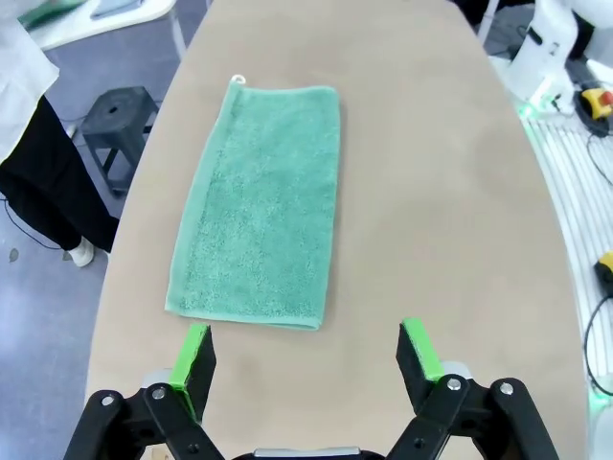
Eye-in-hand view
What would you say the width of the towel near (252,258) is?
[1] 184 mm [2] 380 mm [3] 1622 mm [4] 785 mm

1

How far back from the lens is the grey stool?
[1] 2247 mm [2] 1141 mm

2

